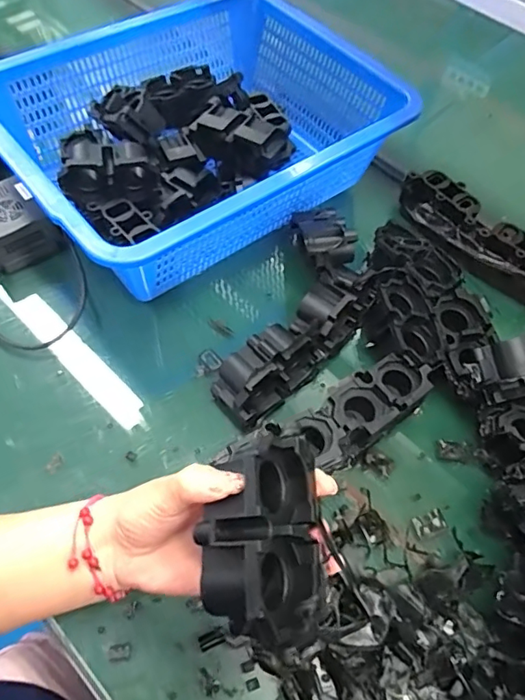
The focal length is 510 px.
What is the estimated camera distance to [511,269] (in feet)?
1.81

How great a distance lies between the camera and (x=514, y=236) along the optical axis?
55.8 cm

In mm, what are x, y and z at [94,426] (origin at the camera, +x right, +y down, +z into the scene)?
(-150, 68, 458)

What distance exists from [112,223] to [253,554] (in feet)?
1.25

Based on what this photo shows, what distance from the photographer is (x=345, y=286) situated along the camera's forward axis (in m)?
0.50

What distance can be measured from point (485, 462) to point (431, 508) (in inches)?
2.71

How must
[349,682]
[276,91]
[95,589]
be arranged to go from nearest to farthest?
[95,589]
[349,682]
[276,91]

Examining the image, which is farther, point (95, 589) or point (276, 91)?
point (276, 91)

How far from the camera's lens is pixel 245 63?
0.70 metres

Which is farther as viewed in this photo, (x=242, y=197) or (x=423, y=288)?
(x=423, y=288)

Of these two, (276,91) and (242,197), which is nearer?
(242,197)

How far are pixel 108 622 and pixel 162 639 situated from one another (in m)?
0.04

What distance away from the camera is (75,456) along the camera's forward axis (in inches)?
17.53

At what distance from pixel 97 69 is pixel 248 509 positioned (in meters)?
0.56

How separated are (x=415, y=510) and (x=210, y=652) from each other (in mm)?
200

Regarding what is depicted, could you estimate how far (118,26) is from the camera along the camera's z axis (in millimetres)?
584

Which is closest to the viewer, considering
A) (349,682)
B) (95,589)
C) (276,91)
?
(95,589)

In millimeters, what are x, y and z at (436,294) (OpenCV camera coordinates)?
(174, -55, 513)

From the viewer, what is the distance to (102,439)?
1.487 ft

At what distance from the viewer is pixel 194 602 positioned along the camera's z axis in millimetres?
391

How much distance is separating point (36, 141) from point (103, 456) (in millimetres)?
387

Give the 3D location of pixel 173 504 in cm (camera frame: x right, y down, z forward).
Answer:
(-4.8, 8.4, 27.8)

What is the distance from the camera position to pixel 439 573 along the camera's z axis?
411 millimetres
